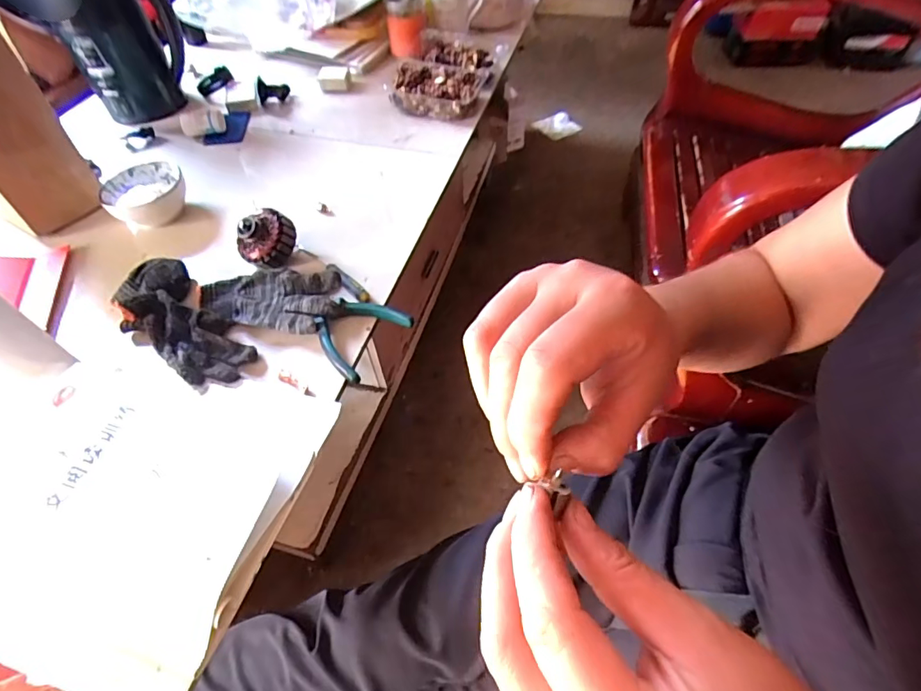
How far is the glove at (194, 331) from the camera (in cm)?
58.2
